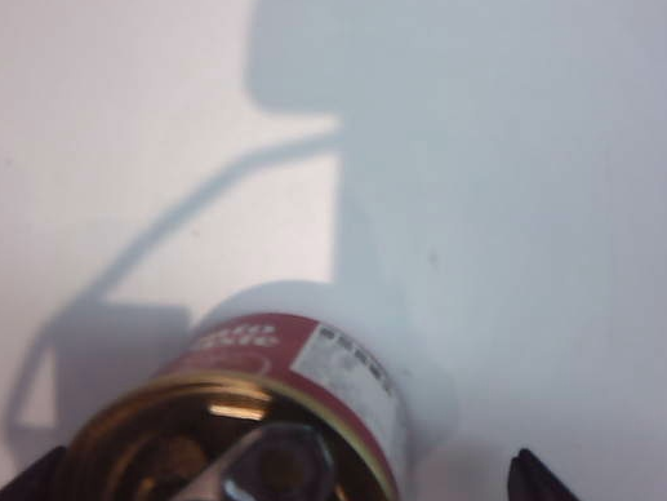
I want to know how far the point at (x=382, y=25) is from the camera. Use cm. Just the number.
10.8

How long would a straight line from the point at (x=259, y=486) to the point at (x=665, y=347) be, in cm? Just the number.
7.8

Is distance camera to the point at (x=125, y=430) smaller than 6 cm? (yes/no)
No.

